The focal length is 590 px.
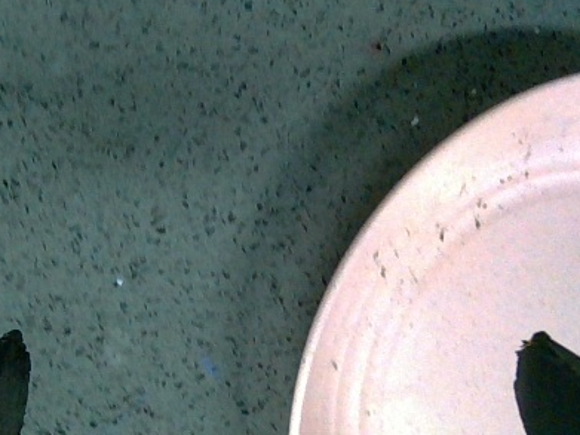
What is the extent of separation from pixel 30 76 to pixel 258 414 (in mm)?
128

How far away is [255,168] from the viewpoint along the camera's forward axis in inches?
7.41

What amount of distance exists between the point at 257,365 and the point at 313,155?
7.0cm

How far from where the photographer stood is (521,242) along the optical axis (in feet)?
0.689

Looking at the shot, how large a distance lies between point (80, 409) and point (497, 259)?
14.5cm

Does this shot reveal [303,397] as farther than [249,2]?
No

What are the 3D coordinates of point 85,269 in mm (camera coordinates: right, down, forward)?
(-63, 16, 175)

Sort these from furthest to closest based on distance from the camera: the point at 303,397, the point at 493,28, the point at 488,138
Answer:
the point at 493,28 → the point at 488,138 → the point at 303,397

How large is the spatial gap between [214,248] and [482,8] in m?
0.120

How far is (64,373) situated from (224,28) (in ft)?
0.387

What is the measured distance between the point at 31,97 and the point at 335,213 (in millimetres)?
101

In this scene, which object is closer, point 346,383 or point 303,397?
point 303,397

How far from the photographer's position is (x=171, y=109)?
18.1 centimetres

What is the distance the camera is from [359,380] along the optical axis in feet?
0.641

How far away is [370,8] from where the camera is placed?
0.644 feet

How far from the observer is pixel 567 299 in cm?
21.5

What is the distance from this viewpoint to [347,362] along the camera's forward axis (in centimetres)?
19.3

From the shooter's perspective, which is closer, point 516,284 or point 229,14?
point 229,14

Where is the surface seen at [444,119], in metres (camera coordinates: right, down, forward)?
(0.050, -0.032, 0.205)

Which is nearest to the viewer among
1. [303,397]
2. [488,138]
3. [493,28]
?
[303,397]

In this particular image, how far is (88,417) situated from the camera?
177 mm

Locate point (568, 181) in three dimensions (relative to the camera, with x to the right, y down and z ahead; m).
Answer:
(0.094, -0.012, 0.213)

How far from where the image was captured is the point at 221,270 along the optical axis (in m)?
0.186
